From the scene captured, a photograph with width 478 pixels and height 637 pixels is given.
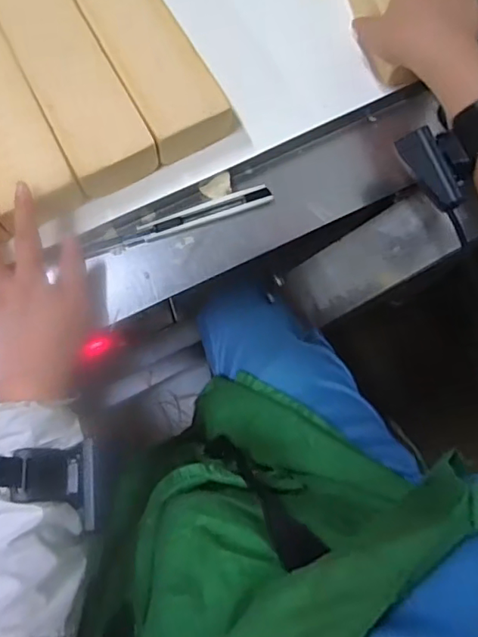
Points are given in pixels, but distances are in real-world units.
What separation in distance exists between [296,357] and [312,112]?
28.9 cm

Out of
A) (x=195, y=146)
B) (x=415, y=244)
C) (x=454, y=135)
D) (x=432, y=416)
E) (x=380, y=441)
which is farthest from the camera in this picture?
(x=432, y=416)

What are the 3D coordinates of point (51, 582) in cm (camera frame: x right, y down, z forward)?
(-12.8, 17.4, 38.7)

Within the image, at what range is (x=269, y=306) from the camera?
2.424 feet

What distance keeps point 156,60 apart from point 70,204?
0.157m

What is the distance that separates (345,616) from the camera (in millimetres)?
283

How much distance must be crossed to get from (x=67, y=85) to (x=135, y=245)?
0.161 m

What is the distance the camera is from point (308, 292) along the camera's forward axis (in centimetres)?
66.5

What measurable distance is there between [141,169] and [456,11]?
30.6cm

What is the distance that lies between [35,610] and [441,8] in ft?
1.810

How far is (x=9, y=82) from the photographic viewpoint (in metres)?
0.459

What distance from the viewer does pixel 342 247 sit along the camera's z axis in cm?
63.3

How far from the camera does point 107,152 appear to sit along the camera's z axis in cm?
45.4

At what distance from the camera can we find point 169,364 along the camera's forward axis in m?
1.096

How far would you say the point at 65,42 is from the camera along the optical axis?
46.8 cm

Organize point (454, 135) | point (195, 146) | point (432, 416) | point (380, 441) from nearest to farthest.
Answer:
point (454, 135), point (195, 146), point (380, 441), point (432, 416)

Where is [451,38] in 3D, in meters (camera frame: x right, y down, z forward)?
(0.172, -0.229, 0.438)

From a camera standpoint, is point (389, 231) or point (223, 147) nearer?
point (223, 147)

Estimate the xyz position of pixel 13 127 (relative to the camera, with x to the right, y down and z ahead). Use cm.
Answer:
(-20.2, -17.2, 45.1)

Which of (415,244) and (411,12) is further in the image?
(415,244)

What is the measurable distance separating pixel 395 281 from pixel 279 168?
0.614 ft

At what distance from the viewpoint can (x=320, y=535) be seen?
1.451ft

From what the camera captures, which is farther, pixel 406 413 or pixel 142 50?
pixel 406 413
